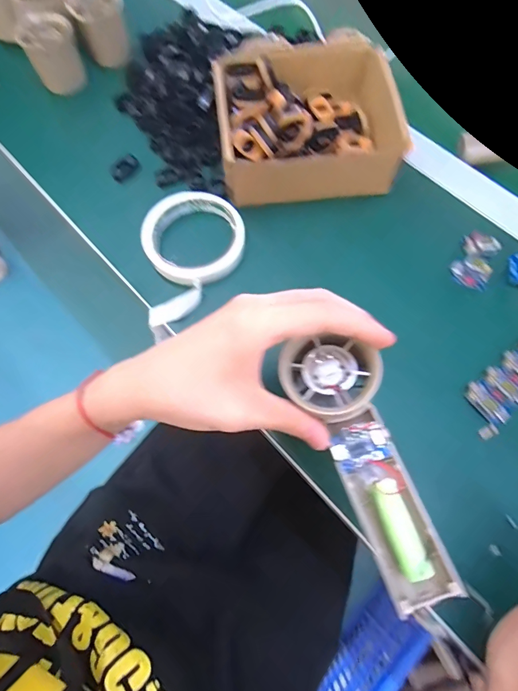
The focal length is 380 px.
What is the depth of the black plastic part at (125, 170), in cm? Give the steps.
Opposite edges: (112, 177), (137, 158)
Real size ≈ 3.2 cm
Size in the image = √((137 - 112)² + (177 - 158)²) = 31 px
Distance = focal length × real size / size in the image = 380 × 3.2 / 31 = 39.2 cm
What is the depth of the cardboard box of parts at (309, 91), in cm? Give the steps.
Opposite edges: (218, 120), (407, 121)
Real size ≈ 18.8 cm
Size in the image = √((407 - 218)² + (121 - 120)²) = 189 px
Distance = focal length × real size / size in the image = 380 × 18.8 / 189 = 37.8 cm
